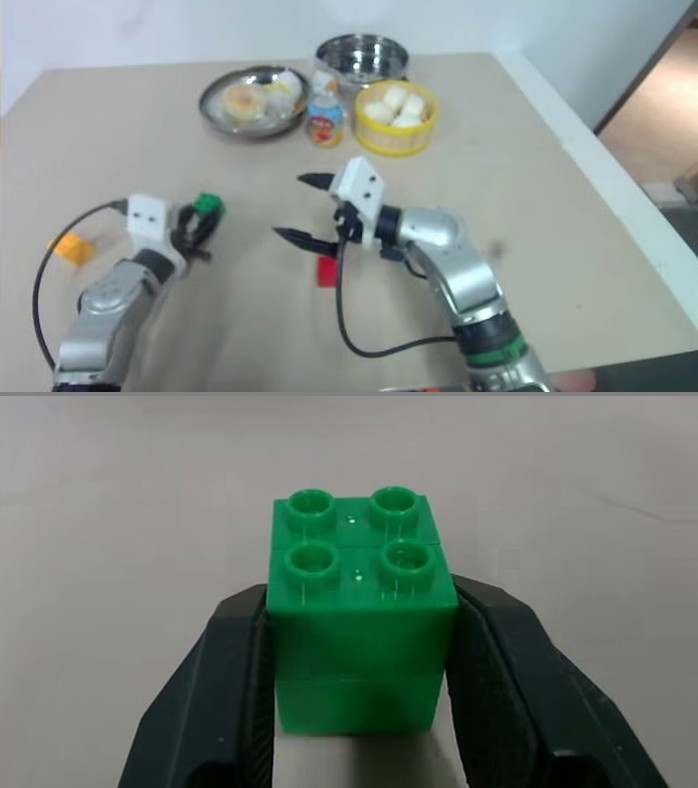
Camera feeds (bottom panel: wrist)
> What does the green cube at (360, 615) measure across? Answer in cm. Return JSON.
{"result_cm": 3.0}
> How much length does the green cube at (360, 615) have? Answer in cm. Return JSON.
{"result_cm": 4.7}
